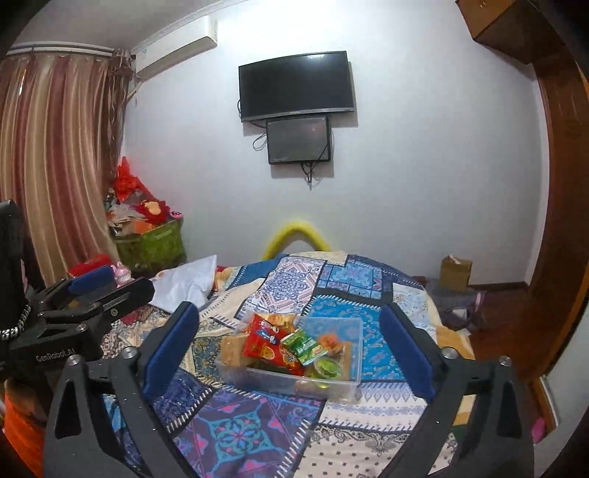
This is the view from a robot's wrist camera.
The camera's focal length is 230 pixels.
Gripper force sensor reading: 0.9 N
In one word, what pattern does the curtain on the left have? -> Striped
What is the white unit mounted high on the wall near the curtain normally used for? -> It is normally used to cool the air in a room.
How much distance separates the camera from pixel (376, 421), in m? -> 0.263 metres
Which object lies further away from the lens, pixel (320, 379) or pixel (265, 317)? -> pixel (265, 317)
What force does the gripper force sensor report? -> The gripper force sensor reports a force of 0.9 N.
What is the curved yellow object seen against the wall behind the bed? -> A curved yellow tube-like object
